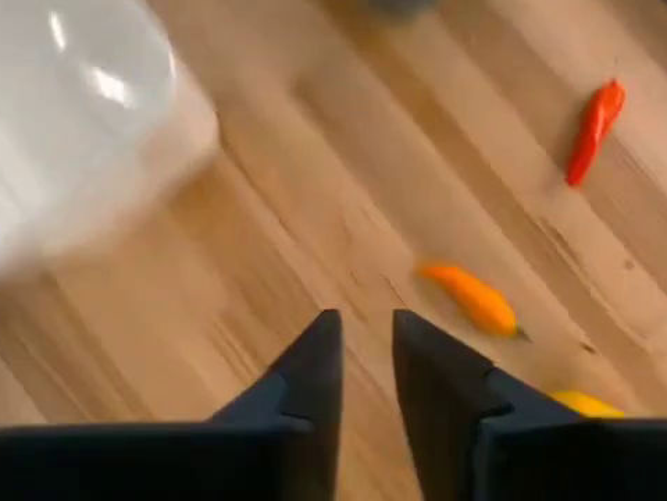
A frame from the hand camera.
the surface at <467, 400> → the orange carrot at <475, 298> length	18.0cm
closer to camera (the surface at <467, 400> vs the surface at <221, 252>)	the surface at <467, 400>
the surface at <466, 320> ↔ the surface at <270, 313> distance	10.6cm
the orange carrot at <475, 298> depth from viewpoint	23.6cm
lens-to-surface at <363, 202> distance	24.6cm
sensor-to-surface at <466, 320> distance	24.2cm
